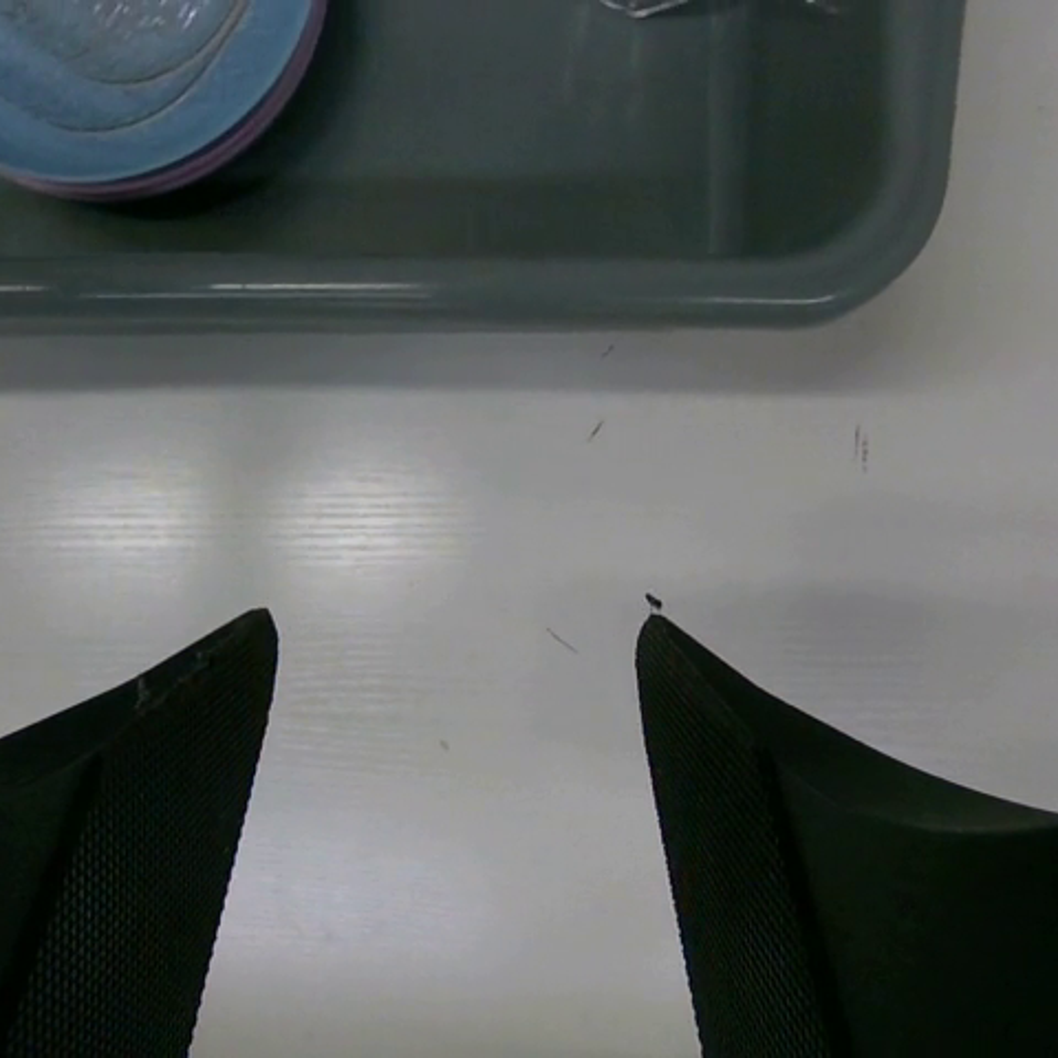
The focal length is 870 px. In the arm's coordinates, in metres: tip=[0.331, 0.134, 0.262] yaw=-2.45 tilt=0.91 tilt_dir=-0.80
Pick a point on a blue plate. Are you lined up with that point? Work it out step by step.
Blue plate: at (49, 89)
Going straight down, the gripper lands at: (530, 586)
Gap right in the image ≈ -0.213 m
Gap up in the image ≈ 0.221 m
Image right, in the arm's axes = (cos(yaw), sin(yaw)) = (cos(-2.45), sin(-2.45)) = (-0.770, -0.638)
Image up, in the arm's axes = (-sin(yaw), cos(yaw)) = (0.638, -0.770)
Move = gap right × image right + gap up × image up = -0.213 × (-0.770, -0.638) + 0.221 × (0.638, -0.770) = (0.305, -0.034) m
Target = tip + move = (0.331, 0.134) + (0.305, -0.034) = (0.636, 0.100) m
Distance to move = √(0.305² + (-0.034)²) = 0.307 m
Lined up (within 0.02 m)? 0.307 ≥ 0.02, so no
